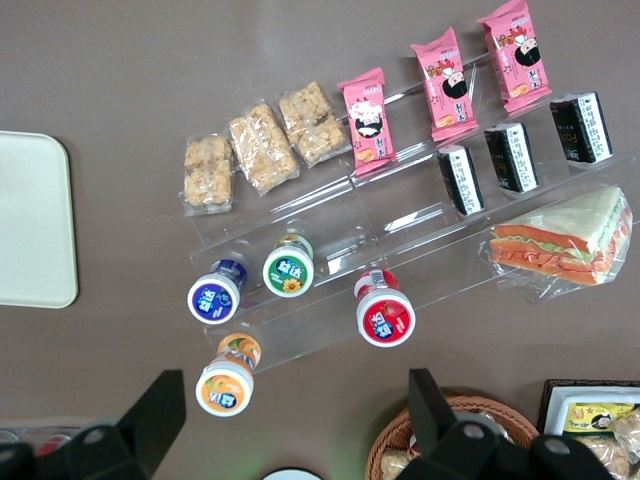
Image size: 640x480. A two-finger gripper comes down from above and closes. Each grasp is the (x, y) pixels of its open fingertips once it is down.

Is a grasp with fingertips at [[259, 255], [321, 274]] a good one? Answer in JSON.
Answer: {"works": true}

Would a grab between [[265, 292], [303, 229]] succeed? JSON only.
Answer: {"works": true}

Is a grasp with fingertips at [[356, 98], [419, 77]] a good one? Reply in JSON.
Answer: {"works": false, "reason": "finger_hits_object"}

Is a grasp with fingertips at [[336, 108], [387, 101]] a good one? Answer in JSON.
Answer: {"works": true}

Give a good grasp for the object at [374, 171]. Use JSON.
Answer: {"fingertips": [[341, 132], [391, 121]]}

